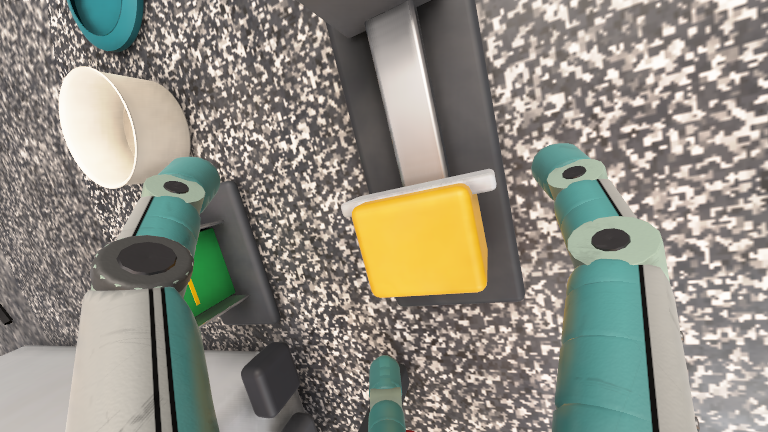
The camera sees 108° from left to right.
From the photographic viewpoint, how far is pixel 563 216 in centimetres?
8.4

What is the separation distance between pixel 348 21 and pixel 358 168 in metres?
0.109

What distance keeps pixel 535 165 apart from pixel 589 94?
121 mm

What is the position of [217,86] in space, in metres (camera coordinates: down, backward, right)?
(-0.131, -0.285, -0.168)

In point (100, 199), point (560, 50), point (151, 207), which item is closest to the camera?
point (151, 207)

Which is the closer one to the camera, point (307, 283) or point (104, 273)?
point (104, 273)

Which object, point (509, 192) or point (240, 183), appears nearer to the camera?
point (509, 192)

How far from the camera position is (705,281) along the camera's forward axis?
7.43 inches

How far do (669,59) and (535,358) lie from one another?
23.1cm

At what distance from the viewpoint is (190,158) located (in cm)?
10.7

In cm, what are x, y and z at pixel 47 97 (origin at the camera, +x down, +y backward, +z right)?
(-16.2, -38.5, -46.0)

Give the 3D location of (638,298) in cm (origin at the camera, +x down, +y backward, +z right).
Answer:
(1.6, -5.4, 4.8)

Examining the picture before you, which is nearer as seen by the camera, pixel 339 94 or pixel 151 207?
pixel 151 207

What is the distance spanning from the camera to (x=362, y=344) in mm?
302

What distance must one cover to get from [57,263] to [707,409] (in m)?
0.853

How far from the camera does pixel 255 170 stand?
0.294 m

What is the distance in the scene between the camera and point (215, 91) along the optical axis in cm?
28.8

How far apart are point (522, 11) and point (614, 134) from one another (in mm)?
102

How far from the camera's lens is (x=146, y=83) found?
0.946ft

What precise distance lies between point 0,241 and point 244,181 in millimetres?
645

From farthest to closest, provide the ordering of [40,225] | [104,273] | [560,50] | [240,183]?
[40,225]
[240,183]
[560,50]
[104,273]

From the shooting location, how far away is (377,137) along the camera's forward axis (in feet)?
0.745

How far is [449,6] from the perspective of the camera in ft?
0.619
